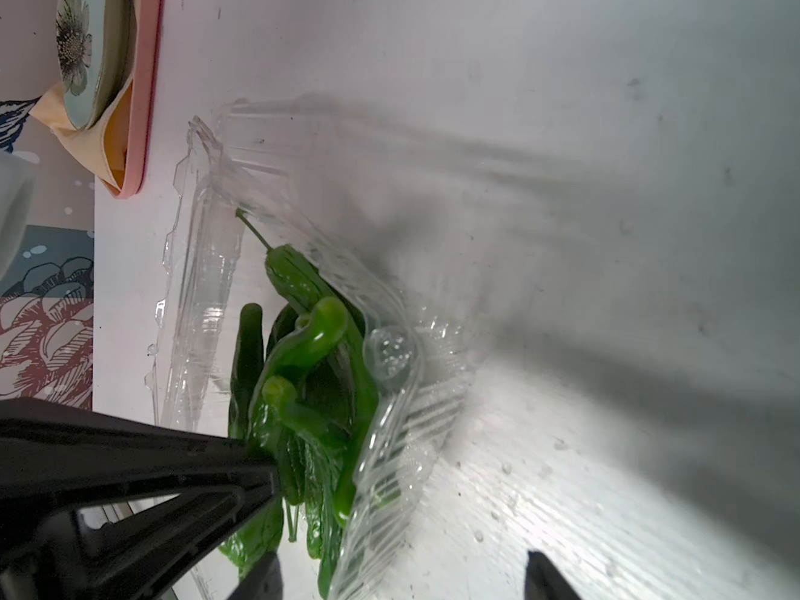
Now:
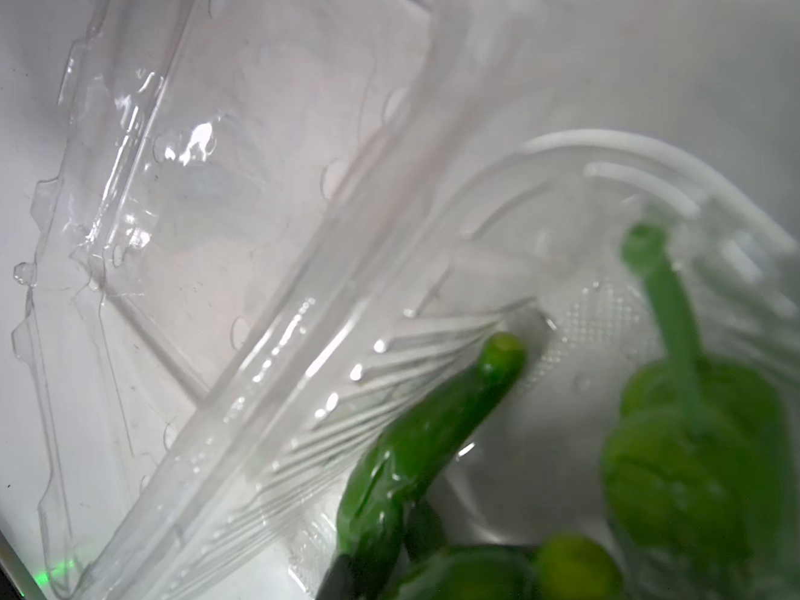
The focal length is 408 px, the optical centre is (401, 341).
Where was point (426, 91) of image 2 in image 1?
[301, 186]
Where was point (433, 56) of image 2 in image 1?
[301, 172]
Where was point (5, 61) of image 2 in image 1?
[160, 230]
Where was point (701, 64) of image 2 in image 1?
[374, 148]
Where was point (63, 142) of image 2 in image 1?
[181, 260]
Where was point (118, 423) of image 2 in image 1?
[204, 413]
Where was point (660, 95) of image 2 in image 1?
[365, 162]
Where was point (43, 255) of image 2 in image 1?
[172, 324]
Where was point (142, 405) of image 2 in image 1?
[214, 394]
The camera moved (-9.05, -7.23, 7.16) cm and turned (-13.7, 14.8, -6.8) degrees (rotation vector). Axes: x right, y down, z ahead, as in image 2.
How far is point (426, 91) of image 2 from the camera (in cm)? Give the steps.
Match in image 1: (301, 186)
Lens distortion: small, but non-square pixels can throw off triangulation
Estimated depth ≈ 8.9 cm
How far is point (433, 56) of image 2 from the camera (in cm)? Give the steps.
Match in image 1: (301, 172)
Lens distortion: small, but non-square pixels can throw off triangulation
Estimated depth ≈ 8.7 cm
